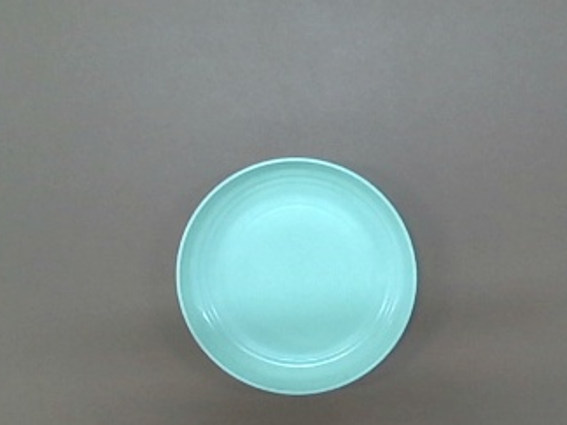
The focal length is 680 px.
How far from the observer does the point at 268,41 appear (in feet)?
1.857

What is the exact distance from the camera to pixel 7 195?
589 mm

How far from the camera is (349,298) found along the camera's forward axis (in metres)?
0.573

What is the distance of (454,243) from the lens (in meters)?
0.569

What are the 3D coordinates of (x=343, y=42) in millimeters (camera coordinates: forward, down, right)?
(562, -138, 50)

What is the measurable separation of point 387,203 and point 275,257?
106mm

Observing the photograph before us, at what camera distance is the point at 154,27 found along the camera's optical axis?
1.872ft

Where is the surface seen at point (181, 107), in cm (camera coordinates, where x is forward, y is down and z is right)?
(57.4, -8.6, -8.4)

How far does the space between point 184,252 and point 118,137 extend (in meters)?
0.113

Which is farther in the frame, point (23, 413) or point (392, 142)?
point (23, 413)

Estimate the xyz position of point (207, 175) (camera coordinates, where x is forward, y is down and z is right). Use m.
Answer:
(0.577, -0.030, -0.063)

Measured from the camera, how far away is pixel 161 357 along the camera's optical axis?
0.592m

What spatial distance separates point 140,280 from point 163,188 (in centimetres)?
8.2

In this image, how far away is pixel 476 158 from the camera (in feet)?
1.845

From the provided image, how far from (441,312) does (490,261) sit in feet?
0.197

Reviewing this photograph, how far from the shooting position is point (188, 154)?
0.577m

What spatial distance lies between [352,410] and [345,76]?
0.287m

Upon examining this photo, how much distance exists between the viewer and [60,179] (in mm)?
585

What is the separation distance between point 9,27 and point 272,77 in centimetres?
22.0
